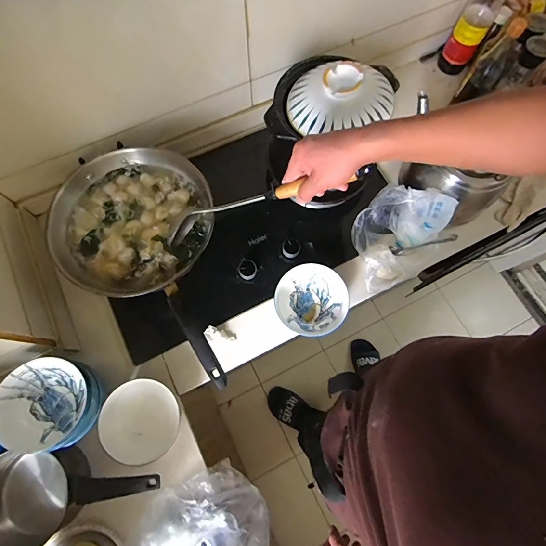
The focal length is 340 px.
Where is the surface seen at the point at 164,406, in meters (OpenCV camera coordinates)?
(-0.214, 0.265, 0.667)

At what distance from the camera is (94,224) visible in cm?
68.8

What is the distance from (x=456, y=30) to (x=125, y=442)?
4.160 ft

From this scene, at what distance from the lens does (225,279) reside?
0.769m

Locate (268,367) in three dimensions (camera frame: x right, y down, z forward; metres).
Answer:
(-0.020, 0.421, 1.506)

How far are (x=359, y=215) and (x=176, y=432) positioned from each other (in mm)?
603

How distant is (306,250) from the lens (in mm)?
858

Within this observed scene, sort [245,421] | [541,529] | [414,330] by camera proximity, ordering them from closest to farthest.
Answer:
[541,529] < [245,421] < [414,330]

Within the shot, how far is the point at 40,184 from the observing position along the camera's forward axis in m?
0.806

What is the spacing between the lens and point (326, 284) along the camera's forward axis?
0.751 m

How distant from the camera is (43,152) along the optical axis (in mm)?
767

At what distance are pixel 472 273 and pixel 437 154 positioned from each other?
62.76 inches

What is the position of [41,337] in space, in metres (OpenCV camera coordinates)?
(-0.438, 0.123, 0.638)

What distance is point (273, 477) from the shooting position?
4.551 feet

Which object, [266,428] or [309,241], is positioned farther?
[266,428]

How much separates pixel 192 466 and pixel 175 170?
603 mm

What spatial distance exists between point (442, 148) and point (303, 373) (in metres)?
1.273

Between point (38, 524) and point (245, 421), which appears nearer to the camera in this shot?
point (38, 524)

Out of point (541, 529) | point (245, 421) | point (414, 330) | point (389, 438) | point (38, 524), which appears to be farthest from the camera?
point (414, 330)

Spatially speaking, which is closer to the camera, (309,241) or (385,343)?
(309,241)

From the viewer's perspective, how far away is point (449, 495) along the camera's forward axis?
238 mm

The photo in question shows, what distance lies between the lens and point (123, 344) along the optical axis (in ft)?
2.406

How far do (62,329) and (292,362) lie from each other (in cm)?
100.7
